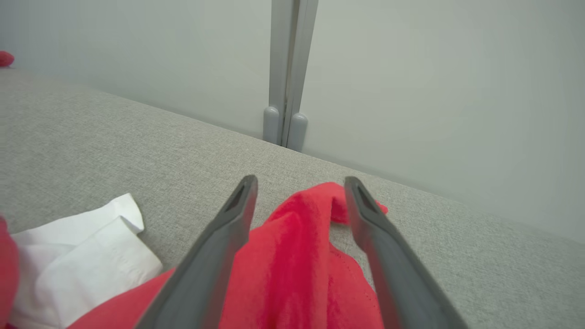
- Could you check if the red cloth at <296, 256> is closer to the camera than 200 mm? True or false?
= True
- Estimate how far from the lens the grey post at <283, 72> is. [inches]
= 18.7
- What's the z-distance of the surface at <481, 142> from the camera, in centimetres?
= 45.2
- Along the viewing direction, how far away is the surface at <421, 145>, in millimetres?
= 497
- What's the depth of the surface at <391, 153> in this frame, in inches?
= 21.0
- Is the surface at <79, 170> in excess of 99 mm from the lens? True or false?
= True
